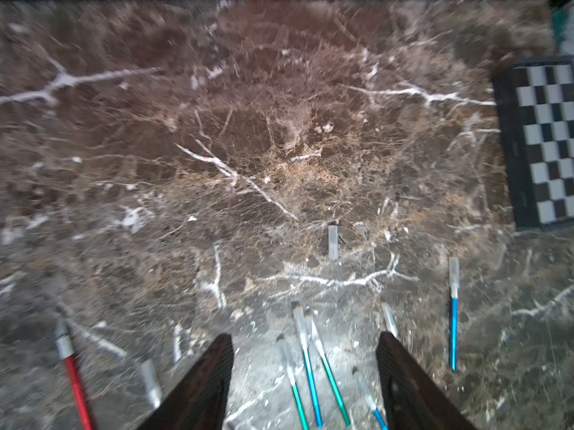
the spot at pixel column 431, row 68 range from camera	35.6 cm
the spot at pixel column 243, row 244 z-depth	30.9 cm
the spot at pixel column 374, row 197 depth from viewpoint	33.6 cm
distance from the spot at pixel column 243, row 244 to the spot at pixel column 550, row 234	50.4 cm
